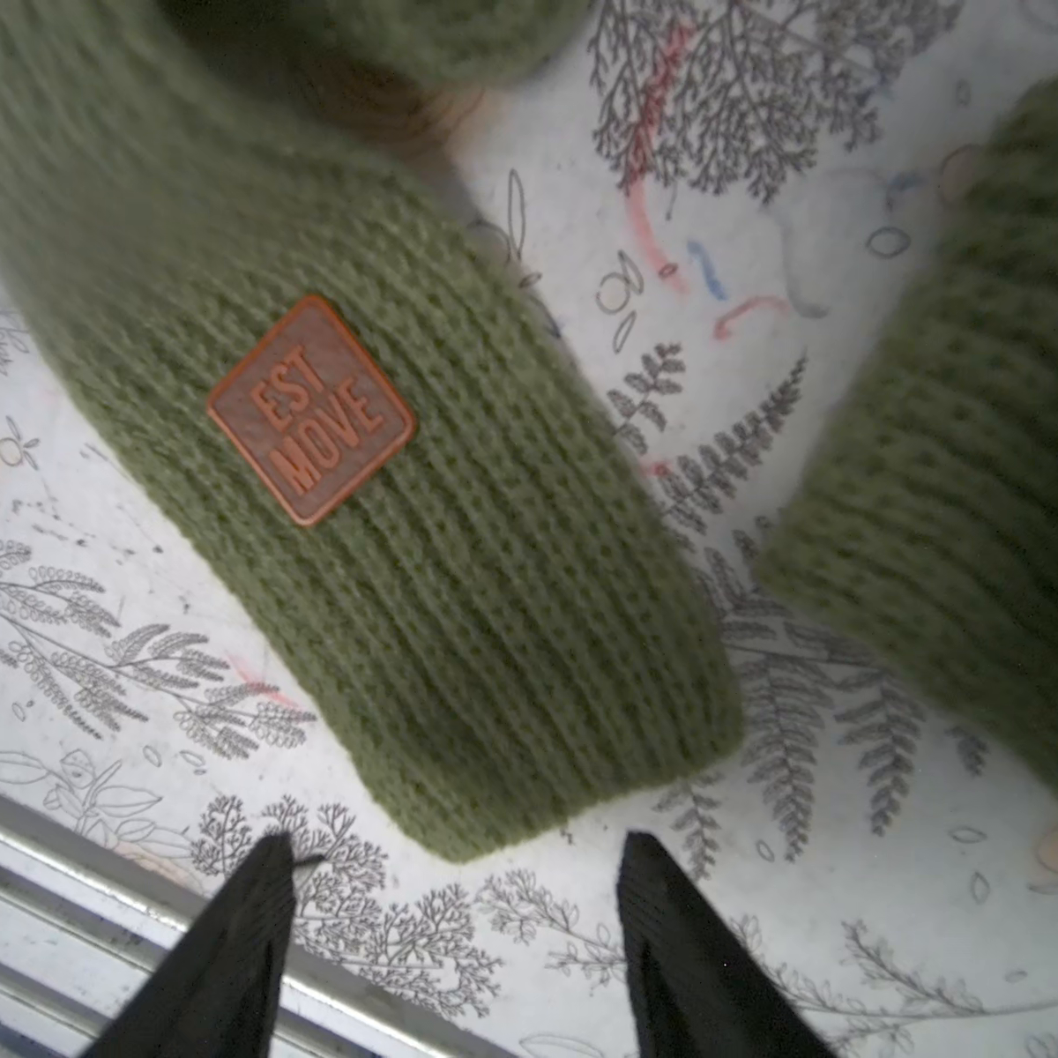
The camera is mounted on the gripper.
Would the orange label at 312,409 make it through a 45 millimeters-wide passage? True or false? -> true
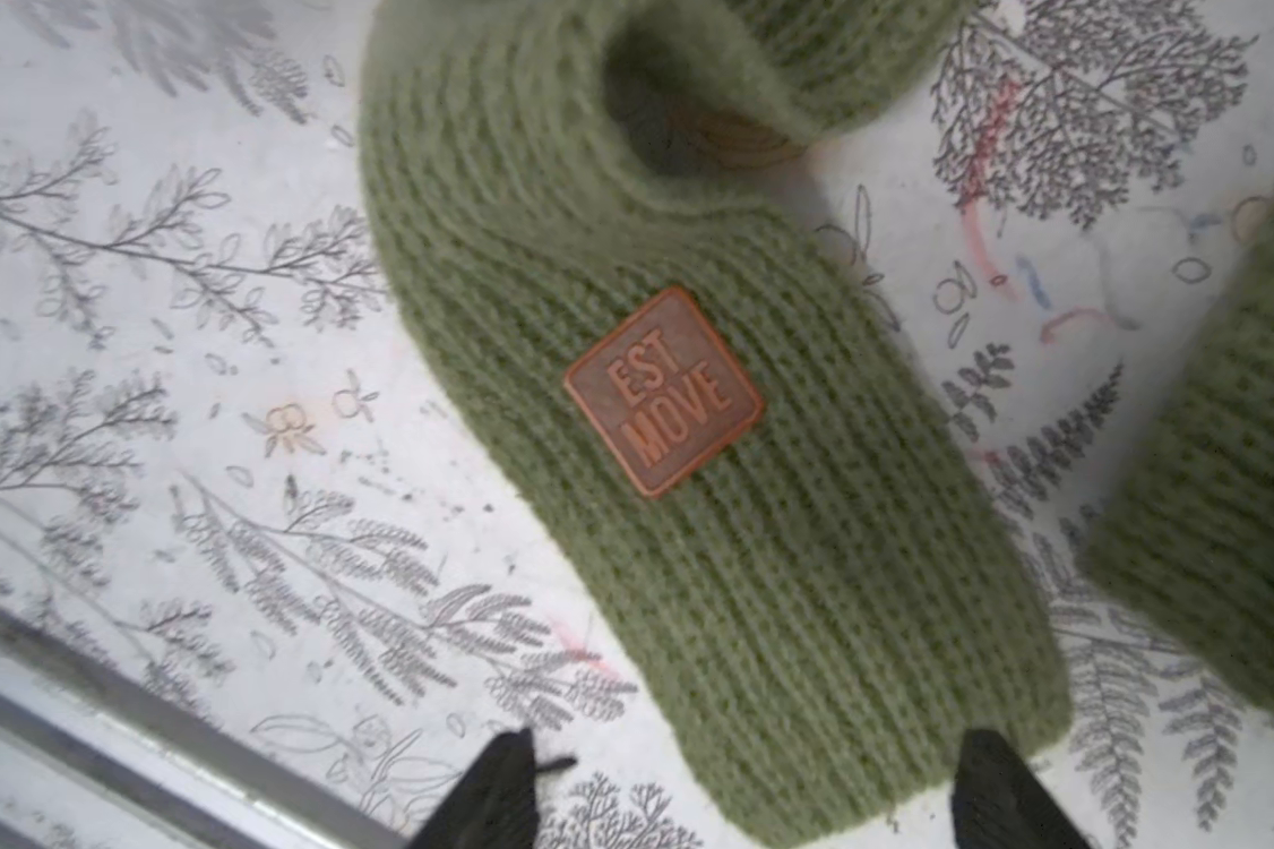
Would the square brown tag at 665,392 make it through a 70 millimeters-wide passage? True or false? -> true
